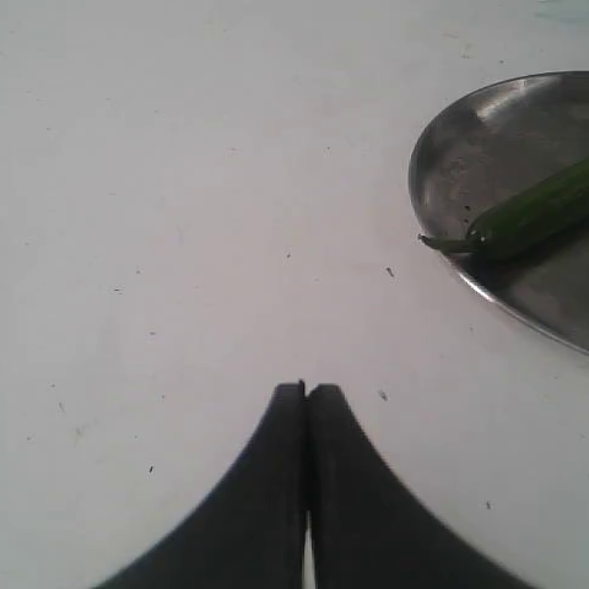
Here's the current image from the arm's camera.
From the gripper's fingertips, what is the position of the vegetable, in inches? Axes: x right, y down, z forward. 5.0, -2.5, 7.4
